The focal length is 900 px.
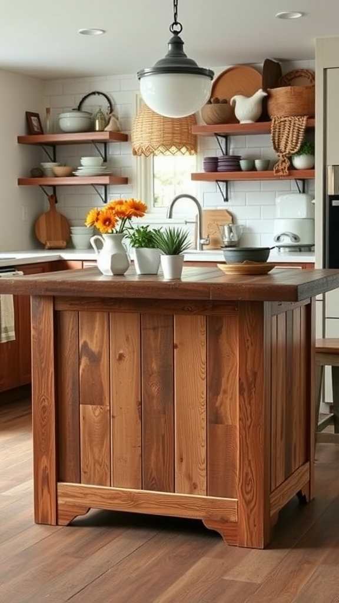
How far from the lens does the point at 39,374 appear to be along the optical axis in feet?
11.5

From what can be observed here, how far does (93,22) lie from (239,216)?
1.92 m

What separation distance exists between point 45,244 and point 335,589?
181 inches

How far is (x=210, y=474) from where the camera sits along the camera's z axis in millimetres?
3318

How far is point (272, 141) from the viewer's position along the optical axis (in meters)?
5.94

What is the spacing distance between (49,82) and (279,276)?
421cm

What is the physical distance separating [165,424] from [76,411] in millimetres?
357

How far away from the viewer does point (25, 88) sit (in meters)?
6.86

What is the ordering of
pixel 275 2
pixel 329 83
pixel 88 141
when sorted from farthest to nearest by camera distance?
pixel 88 141 > pixel 329 83 > pixel 275 2

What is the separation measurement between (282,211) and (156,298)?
10.1 ft

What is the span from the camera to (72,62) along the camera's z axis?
248 inches

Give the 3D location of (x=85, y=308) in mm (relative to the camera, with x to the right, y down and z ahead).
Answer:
(-319, 26, 3416)

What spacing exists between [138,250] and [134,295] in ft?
1.38

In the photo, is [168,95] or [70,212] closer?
[168,95]

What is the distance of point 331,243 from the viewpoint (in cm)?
552

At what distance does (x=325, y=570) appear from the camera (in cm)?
302

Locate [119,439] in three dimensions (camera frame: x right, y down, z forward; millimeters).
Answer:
(-189, 523, 3439)

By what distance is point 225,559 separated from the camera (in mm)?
3137

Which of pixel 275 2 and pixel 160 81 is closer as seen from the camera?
pixel 160 81

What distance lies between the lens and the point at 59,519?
3.52 metres

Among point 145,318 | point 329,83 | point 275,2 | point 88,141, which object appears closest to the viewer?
point 145,318

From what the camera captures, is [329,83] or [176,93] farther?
[329,83]

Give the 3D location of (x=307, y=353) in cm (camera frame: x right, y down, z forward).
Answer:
(58, 21, 377)
